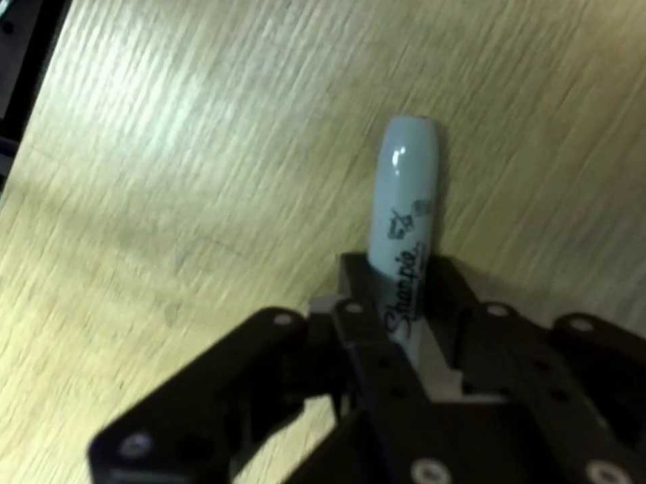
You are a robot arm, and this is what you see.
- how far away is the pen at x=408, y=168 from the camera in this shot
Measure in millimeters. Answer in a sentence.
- From where the picture was taken, the pen at x=408, y=168 is about 158 mm away.
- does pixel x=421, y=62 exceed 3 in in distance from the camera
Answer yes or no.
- yes
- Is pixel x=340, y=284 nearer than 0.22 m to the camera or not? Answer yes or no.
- yes
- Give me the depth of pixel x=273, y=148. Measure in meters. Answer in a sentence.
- Pixel x=273, y=148 has a depth from the camera of 0.171 m.
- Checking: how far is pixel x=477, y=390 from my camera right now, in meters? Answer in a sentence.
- Pixel x=477, y=390 is at a depth of 0.125 m.
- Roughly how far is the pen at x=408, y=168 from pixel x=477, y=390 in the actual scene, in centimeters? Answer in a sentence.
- The vector from the pen at x=408, y=168 to pixel x=477, y=390 has a length of 7.0 cm.
